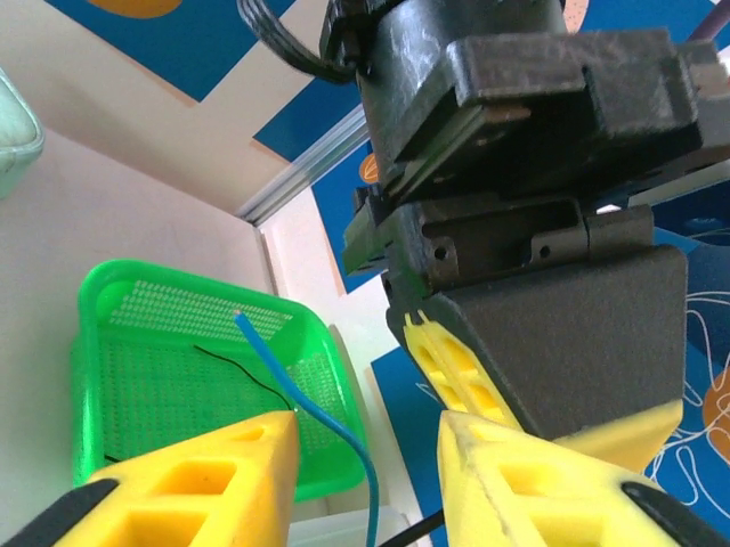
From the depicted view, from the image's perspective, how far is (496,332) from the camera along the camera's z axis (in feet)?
0.290

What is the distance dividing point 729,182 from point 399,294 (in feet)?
0.328

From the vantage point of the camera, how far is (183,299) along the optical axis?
0.526 metres

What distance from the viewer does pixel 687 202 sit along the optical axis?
137mm

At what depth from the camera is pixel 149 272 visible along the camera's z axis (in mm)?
475

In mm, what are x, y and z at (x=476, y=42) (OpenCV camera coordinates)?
(17, -35, 68)

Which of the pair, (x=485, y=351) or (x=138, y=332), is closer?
(x=485, y=351)

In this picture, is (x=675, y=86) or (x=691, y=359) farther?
(x=691, y=359)

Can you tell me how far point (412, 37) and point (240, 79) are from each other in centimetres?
66.3

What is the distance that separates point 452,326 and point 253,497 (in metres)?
0.050

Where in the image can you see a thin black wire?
(235,362)

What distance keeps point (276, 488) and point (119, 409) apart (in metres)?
0.469

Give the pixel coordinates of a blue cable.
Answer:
[305, 394]

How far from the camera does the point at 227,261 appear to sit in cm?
75.3

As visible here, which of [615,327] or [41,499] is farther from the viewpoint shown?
[41,499]

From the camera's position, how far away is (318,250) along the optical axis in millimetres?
813

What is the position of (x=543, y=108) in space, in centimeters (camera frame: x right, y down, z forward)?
(3.1, -2.8, 7.5)

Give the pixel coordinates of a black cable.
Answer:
(420, 528)

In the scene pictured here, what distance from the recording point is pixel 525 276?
0.316 ft

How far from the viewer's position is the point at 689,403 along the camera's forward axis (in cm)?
45.3
